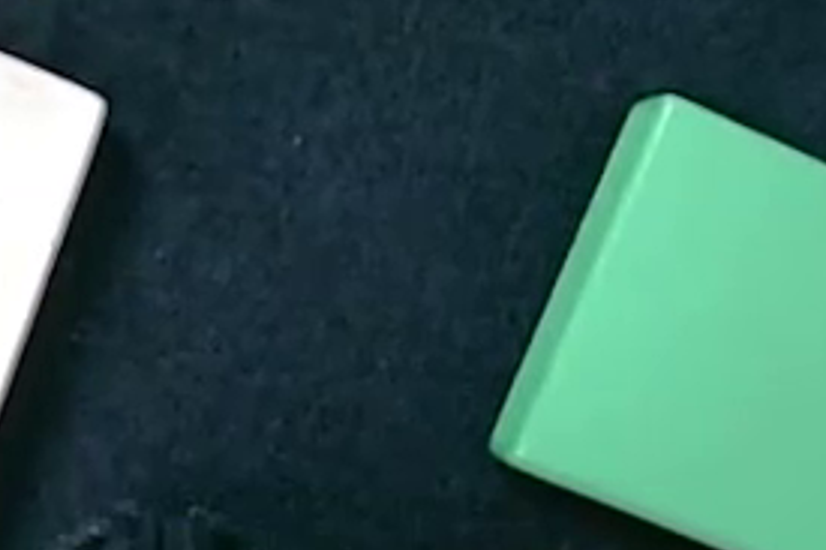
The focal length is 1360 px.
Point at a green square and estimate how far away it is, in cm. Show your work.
Pixel: (755, 323)
Edges: (667, 527), (825, 163)
Apparent span = sqrt((825 - 667)^2 + (527 - 163)^2) = 397 px
Actual span ≈ 3.5 cm
Depth = focal length * actual span / apparent span = 1360 * 3.5 / 397 = 12.0 cm
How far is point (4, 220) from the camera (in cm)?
12.2
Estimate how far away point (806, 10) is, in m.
0.130
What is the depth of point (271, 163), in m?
0.125
